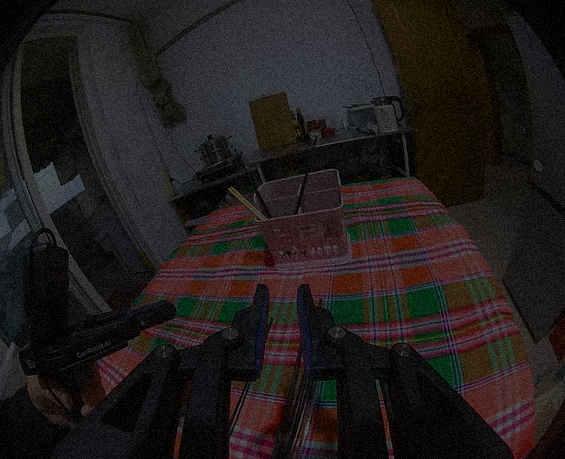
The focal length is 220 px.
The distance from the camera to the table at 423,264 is 12 in.
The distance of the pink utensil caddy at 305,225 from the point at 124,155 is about 56 in.
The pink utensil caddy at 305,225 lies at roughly 14 in from the camera.
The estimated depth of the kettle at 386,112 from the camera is 43 in.
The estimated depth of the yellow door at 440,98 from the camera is 40 in.
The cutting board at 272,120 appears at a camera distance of 62 in.
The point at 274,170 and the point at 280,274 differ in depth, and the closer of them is the point at 280,274.
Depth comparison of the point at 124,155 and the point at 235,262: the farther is the point at 124,155.
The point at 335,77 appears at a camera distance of 54 in.
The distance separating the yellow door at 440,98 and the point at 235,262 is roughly 69 in.
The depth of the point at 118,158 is 42 in.
